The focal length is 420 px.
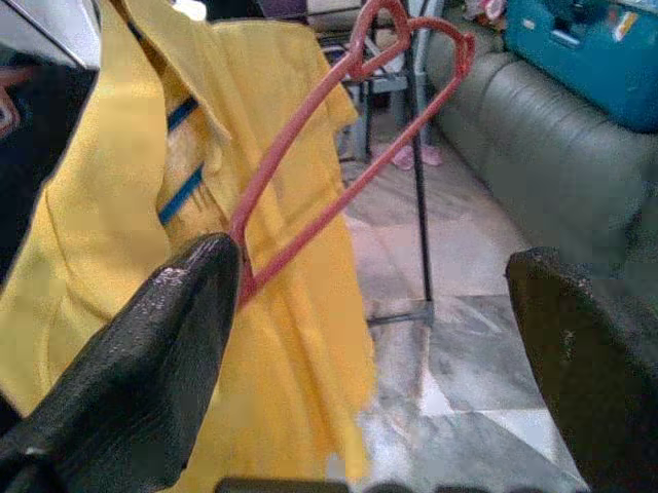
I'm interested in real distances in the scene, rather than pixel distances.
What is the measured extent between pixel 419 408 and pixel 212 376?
85.2 cm

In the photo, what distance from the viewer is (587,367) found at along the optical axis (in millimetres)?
72

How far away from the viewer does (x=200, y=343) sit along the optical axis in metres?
0.07

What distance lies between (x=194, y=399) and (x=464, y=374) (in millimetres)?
914

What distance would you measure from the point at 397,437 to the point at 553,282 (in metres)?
0.82

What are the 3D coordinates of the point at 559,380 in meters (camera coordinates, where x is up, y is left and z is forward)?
(-0.027, -0.045, 0.081)

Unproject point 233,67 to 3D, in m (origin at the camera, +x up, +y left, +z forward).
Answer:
(0.127, 0.069, 0.304)

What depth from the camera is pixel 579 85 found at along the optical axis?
0.81m

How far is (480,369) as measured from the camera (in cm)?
89.8

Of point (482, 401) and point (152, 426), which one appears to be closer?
point (152, 426)

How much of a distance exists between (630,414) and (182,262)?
0.254ft

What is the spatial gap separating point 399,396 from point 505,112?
67.5 cm

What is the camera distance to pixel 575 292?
7.5 cm

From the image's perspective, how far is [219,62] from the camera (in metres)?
0.29

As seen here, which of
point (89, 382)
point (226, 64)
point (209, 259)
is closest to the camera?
point (89, 382)

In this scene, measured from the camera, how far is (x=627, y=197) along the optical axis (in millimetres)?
744

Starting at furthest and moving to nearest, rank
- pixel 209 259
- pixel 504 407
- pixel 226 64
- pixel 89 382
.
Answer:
pixel 504 407, pixel 226 64, pixel 209 259, pixel 89 382

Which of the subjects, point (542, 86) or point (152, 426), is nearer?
point (152, 426)

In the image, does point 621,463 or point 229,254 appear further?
point 229,254

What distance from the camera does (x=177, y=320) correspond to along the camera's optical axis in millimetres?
65

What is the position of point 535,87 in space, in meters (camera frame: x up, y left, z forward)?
(0.335, -0.448, 0.905)

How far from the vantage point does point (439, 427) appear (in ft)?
2.68
